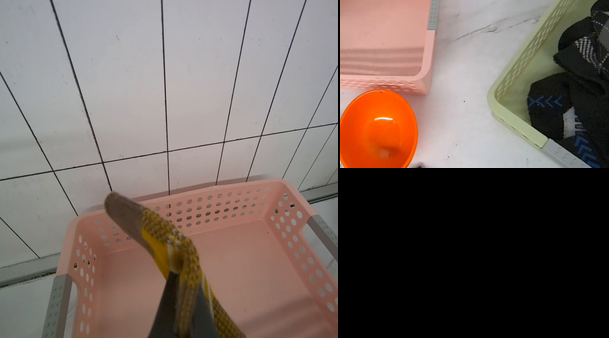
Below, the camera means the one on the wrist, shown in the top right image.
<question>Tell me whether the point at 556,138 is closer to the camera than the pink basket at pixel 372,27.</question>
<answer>Yes</answer>
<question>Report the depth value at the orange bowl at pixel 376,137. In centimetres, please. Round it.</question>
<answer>Around 31 cm</answer>
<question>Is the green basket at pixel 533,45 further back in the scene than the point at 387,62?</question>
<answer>No</answer>
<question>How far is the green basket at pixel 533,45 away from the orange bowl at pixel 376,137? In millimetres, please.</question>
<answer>Around 233 mm</answer>
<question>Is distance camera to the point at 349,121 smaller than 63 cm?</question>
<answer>Yes</answer>
